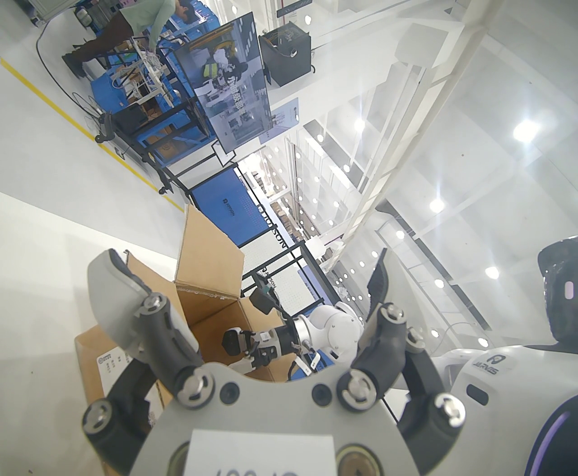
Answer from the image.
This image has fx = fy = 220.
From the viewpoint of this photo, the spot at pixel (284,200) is 6.66 meters away.
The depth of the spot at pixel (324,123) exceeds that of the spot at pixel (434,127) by 1.12 meters.
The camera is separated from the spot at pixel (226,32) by 1.92 meters.
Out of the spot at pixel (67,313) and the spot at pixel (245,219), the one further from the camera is the spot at pixel (245,219).
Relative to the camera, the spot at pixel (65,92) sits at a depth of 1.73 meters.
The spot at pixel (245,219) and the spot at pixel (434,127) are 4.16 meters apart.
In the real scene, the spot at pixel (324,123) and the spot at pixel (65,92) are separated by 4.92 meters, point to point.
